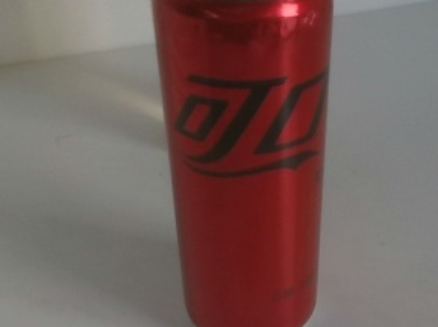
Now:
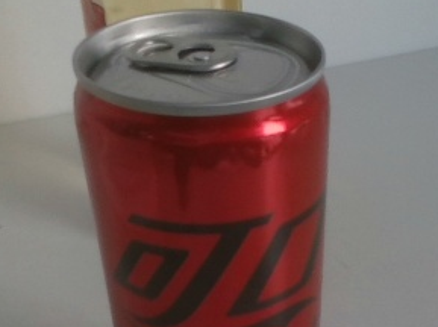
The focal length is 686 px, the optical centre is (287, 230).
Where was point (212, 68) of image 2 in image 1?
out of view
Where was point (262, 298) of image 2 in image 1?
[279, 142]
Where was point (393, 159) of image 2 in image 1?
[404, 93]
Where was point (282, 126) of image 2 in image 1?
[297, 12]
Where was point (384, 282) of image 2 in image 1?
[386, 186]
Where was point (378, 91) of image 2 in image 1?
[396, 36]
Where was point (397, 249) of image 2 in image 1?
[401, 162]
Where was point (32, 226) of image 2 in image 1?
[95, 136]
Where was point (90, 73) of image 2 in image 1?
out of view
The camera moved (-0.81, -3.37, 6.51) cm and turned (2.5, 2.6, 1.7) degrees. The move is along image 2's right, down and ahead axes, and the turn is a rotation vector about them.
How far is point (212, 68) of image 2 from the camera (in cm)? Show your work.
In image 1: out of view, so can't triangulate
Depth by eye ≈ 14.0 cm
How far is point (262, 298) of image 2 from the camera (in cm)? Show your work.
In image 1: (279, 142)
Lens distortion: small
Without the rotation = (279, 142) rotated by (-2.5, -2.6, -1.7) degrees = (246, 173)
Parallax in y = 173 - 298 = -125 px
Pixels from centre = 173 - 230 = -57 px
Depth = (focal length × move down - pixels from centre × move ahead) / parallax = (686 × (-3.37) - (-57) × 6.51) / (-125) = (-2311.82 - (-371.07)) / (-125) = -1940.75 / (-125) = 15.5 cm
